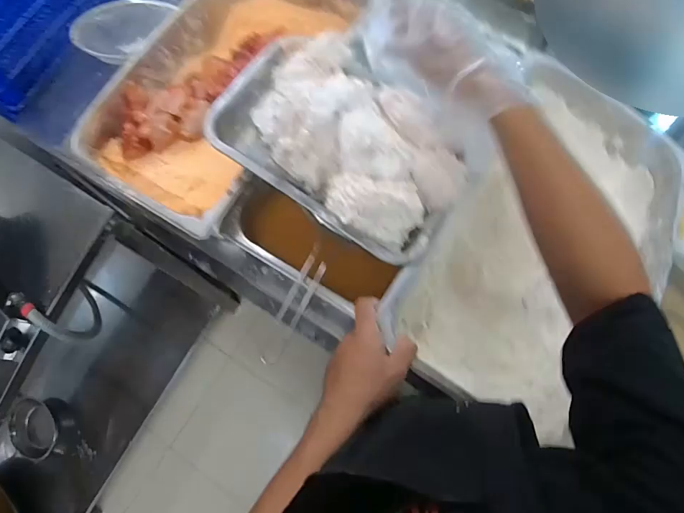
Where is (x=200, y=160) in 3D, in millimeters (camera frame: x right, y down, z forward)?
(-225, -159, 679)

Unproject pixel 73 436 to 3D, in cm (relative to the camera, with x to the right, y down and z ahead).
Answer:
(-93.2, 63.7, 125.4)

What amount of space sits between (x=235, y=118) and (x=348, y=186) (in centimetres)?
17.9

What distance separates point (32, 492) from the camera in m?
1.111

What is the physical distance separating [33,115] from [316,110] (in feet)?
2.659

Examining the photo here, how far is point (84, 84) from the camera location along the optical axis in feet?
2.696

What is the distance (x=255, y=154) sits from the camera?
55.3 centimetres

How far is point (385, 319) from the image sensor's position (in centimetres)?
49.3

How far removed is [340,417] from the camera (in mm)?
433

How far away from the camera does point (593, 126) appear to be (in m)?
0.647

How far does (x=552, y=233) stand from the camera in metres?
0.355

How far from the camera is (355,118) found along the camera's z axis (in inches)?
19.88

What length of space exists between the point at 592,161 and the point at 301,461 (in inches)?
25.84

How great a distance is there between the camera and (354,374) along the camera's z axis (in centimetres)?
44.8

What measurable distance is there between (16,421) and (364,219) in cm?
151.2

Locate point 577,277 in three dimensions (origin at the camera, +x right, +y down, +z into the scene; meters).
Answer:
(0.206, 0.013, 0.343)
